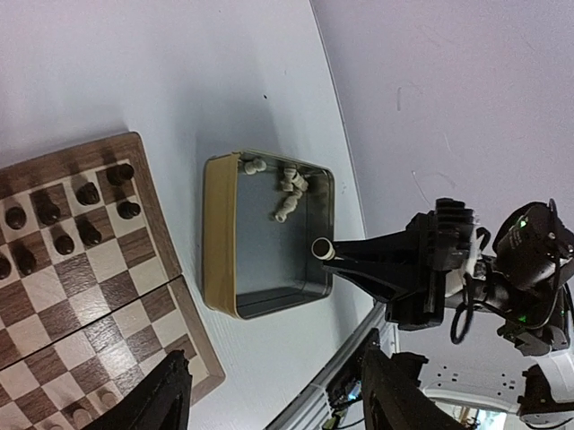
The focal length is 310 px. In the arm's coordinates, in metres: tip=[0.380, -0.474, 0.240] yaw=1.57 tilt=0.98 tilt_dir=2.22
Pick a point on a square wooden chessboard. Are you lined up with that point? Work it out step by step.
Square wooden chessboard: pixel (100, 309)
Spot straight below the gripper: (97, 285)
Gap right in the picture ≈ 0.003 m
Gap up in the picture ≈ -0.021 m
Picture right, in the arm's axes = (cos(yaw), sin(yaw)) = (cos(1.57), sin(1.57)) = (0.001, 1.000)
Picture up, in the arm's axes = (-sin(yaw), cos(yaw)) = (-1.000, 0.001)
Move = gap right * picture right + gap up * picture up = 0.003 * (0.001, 1.000) + (-0.021) * (-1.000, 0.001) = (0.021, 0.003) m
Goal = tip + move = (0.380, -0.474) + (0.021, 0.003) = (0.401, -0.471) m
Length of the move = sqrt(0.021^2 + 0.003^2) = 0.021 m
Lined up (within 0.02 m)? 0.021 >= 0.02, so no
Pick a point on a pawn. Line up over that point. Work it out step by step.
Pawn: pixel (128, 210)
Spot straight below the gripper: (97, 285)
Gap right in the picture ≈ 0.027 m
Gap up in the picture ≈ 0.066 m
Picture right, in the arm's axes = (cos(yaw), sin(yaw)) = (cos(1.57), sin(1.57)) = (0.001, 1.000)
Picture up, in the arm's axes = (-sin(yaw), cos(yaw)) = (-1.000, 0.001)
Move = gap right * picture right + gap up * picture up = 0.027 * (0.001, 1.000) + 0.066 * (-1.000, 0.001) = (-0.066, 0.027) m
Goal = tip + move = (0.380, -0.474) + (-0.066, 0.027) = (0.314, -0.447) m
Length of the move = sqrt((-0.066)^2 + 0.027^2) = 0.071 m
Lined up to begin with (within 0.02 m)? 0.071 >= 0.02, so no
